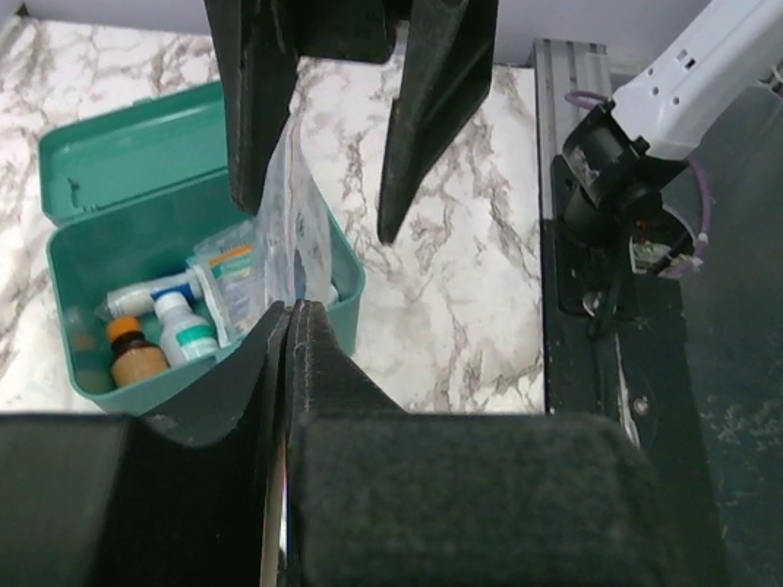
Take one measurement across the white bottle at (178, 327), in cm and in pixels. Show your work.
Physical size ≈ 3.7 cm
Edge pixels: (161, 333), (202, 319)
Apparent size = √((202 - 161)² + (333 - 319)²) = 43 px
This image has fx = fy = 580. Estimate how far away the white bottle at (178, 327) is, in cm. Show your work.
Distance = focal length · physical size / apparent size = 580 · 3.7 / 43 = 49.9 cm
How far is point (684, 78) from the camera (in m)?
0.42
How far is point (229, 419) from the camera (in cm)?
7.5
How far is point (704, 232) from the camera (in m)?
0.57
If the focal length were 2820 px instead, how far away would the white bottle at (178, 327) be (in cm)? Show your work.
Distance = focal length · physical size / apparent size = 2820 · 3.7 / 43 = 242.7 cm
